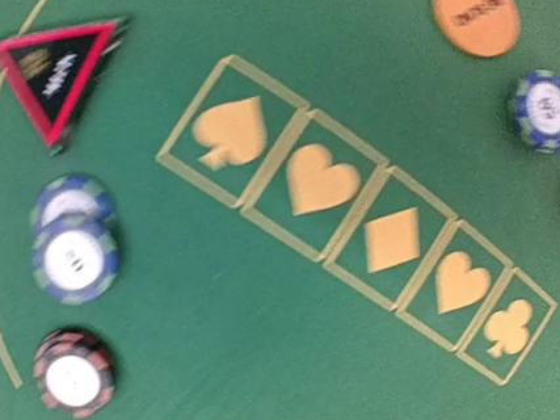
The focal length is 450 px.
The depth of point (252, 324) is 8.0 inches.
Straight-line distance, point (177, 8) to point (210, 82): 1.6 inches.
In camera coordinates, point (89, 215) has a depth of 7.3 inches.
